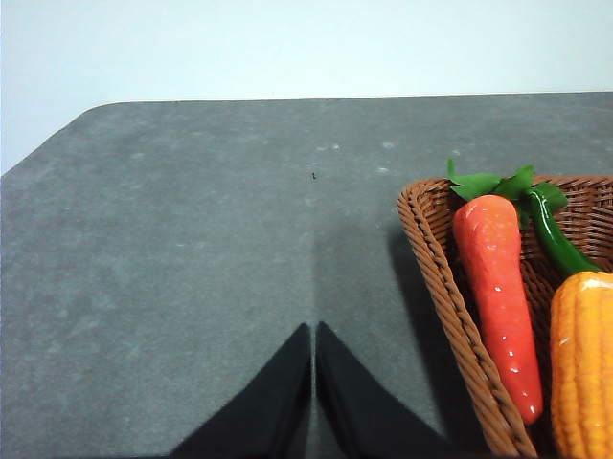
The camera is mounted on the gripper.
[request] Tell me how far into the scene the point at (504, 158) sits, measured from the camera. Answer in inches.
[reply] 20.3 inches.
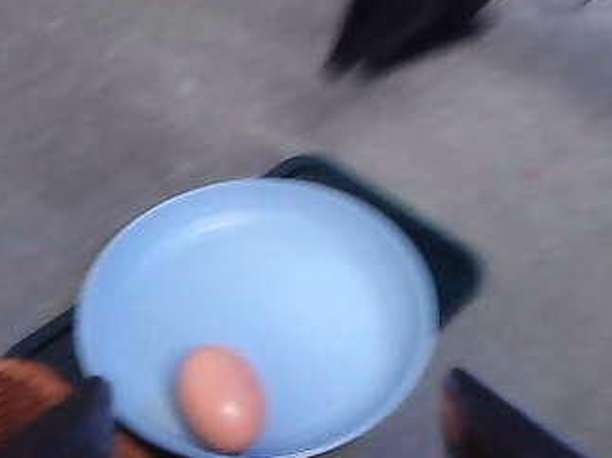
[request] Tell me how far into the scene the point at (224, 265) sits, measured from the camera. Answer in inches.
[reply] 22.0 inches.
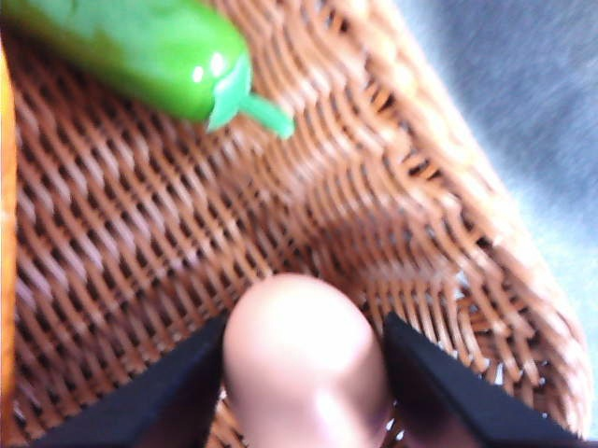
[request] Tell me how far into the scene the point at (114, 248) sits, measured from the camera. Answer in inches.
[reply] 5.2 inches.
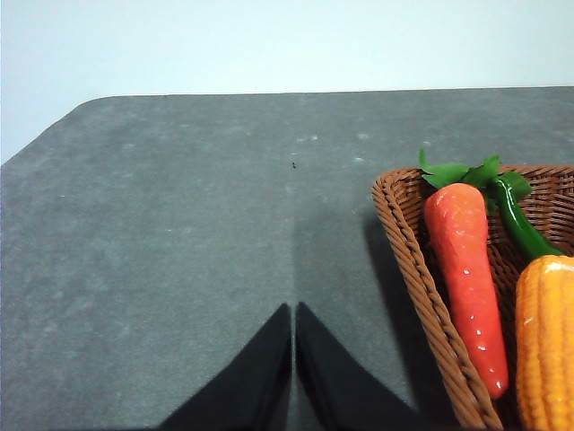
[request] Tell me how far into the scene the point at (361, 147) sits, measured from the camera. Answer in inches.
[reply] 20.6 inches.
